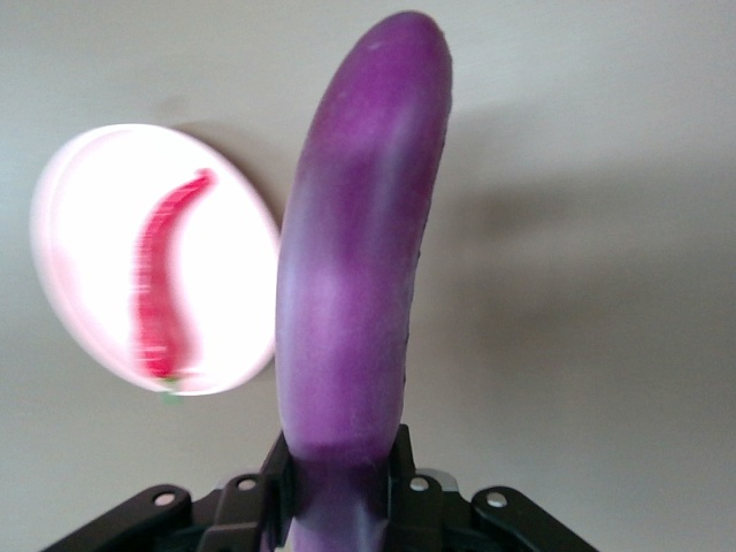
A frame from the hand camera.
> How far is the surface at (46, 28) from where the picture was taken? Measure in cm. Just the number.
29.4
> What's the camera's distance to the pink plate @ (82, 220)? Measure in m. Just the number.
0.327
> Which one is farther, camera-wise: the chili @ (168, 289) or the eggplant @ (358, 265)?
chili
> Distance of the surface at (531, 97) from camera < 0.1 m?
No
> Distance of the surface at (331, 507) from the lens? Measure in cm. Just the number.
12.1
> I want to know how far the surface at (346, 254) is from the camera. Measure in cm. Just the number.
10.2
